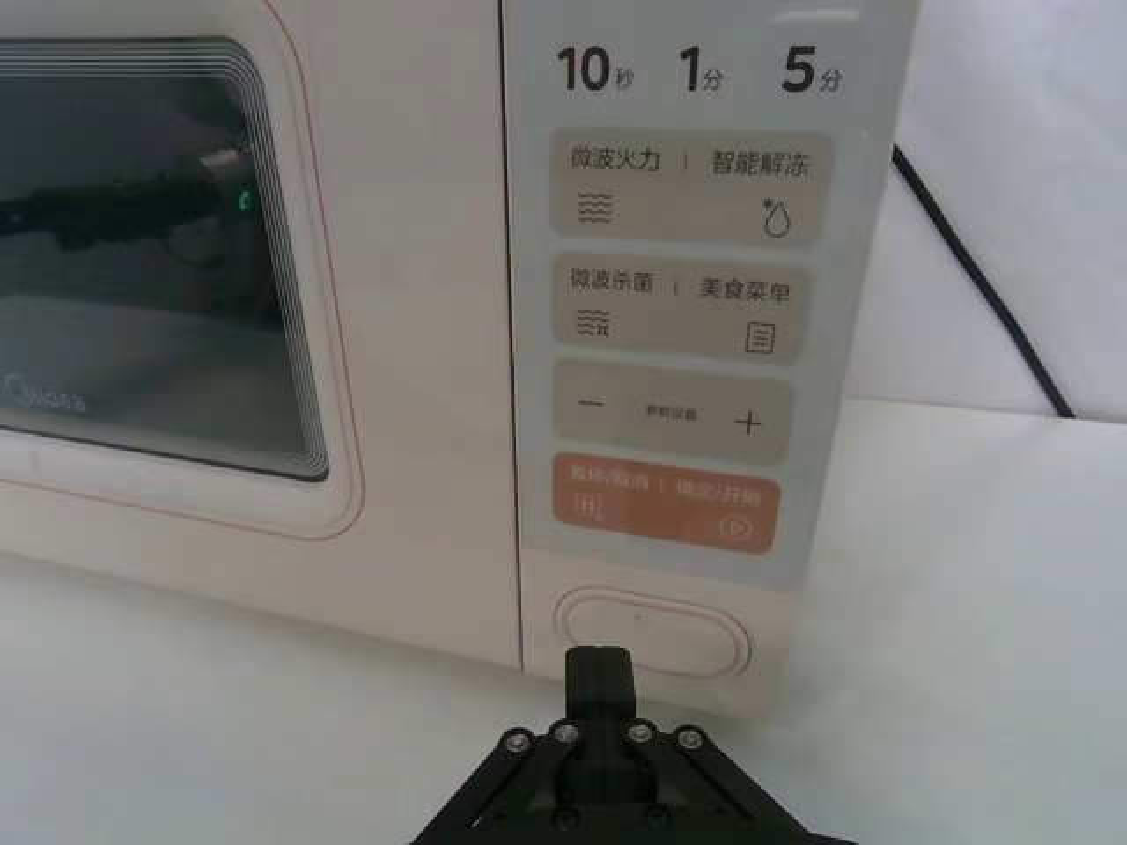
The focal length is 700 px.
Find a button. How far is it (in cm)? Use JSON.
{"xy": [687, 641], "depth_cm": 20.1}
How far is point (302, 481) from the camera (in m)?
0.221
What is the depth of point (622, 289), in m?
0.159
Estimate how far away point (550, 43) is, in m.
0.141
